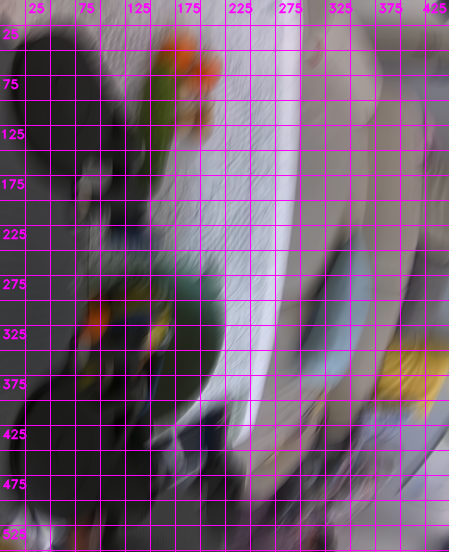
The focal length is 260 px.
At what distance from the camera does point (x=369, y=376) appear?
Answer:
approximately 1109 millimetres
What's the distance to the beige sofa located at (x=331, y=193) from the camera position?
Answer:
approximately 630 millimetres
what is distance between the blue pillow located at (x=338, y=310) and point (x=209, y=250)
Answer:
approximately 475 millimetres
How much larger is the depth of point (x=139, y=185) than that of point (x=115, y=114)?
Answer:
approximately 172 millimetres
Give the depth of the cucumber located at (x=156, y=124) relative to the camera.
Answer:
approximately 222 millimetres
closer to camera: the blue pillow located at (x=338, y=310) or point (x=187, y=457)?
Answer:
point (x=187, y=457)
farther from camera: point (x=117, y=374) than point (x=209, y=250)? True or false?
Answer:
false
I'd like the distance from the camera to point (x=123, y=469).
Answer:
approximately 100 millimetres
